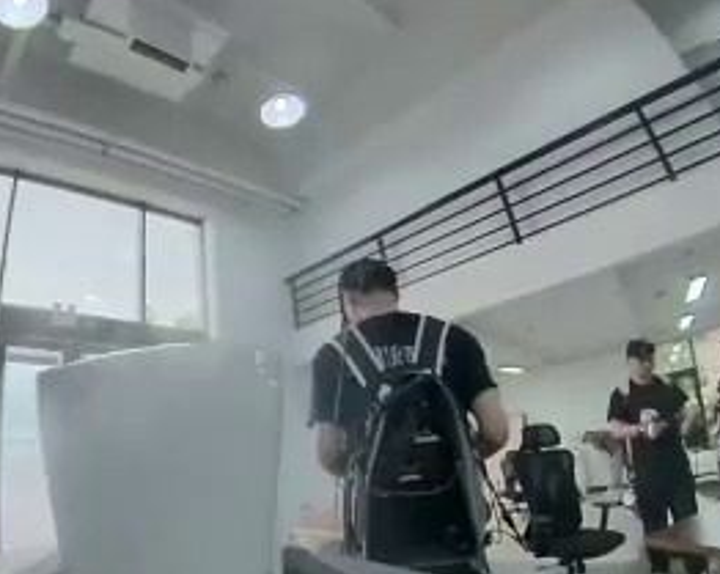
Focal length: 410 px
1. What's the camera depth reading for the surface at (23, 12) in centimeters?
332
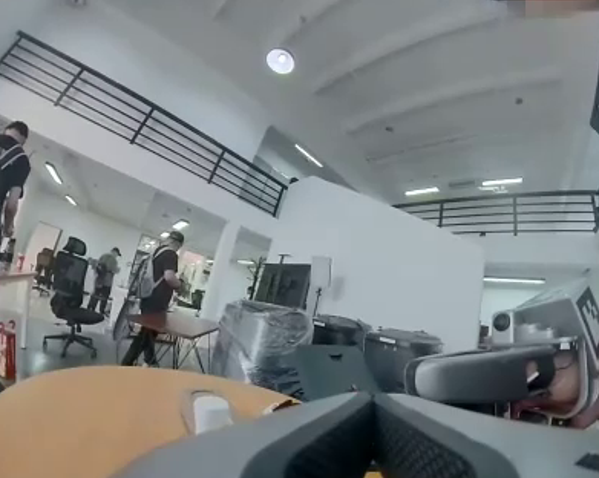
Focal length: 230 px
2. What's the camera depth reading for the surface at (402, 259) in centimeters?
352
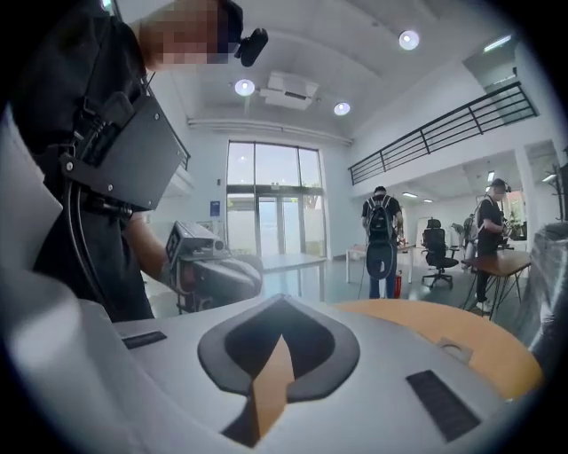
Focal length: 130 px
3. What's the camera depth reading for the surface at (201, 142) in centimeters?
483
